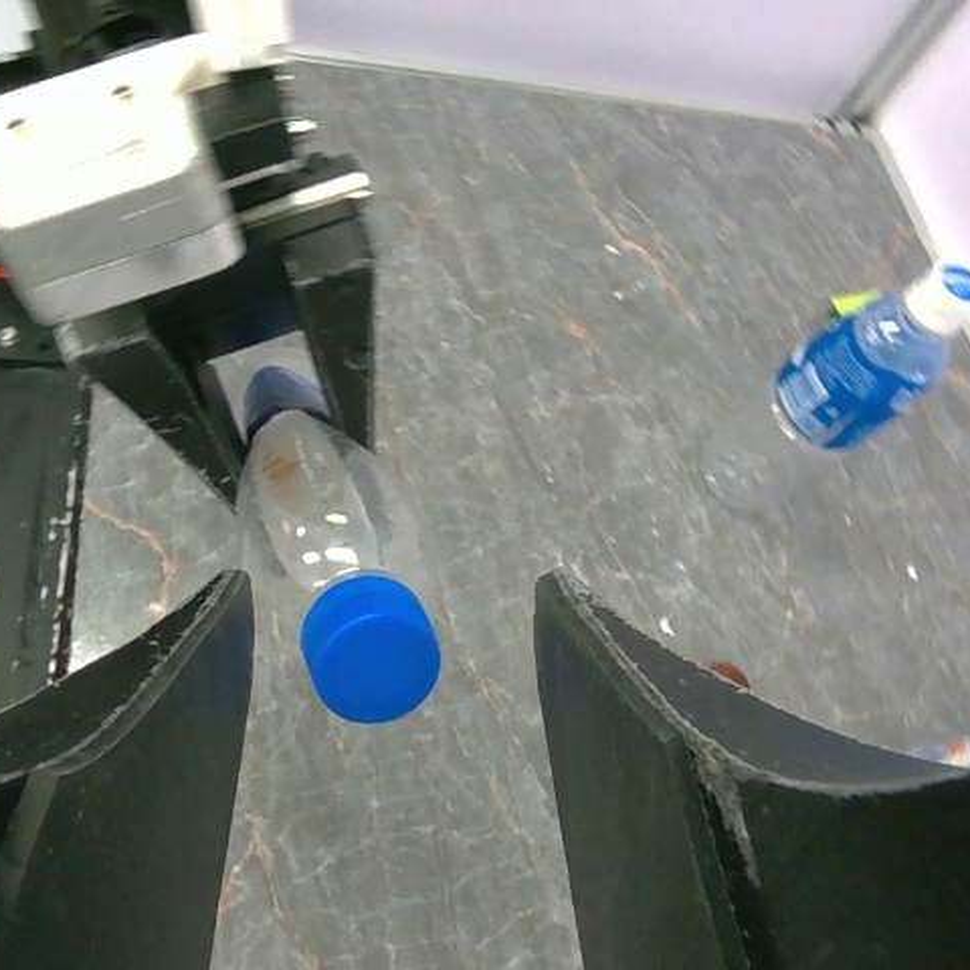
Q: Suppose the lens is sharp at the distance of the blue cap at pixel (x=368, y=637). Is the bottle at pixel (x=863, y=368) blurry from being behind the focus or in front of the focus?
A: behind the focus
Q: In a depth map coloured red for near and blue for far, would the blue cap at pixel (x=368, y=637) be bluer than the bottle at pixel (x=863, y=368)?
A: no
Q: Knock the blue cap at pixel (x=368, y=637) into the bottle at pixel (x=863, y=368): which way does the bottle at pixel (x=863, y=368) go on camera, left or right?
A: right
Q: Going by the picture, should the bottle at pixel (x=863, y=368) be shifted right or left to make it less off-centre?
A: left
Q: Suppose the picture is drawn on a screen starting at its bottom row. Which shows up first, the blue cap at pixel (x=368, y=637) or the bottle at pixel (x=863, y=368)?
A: the blue cap
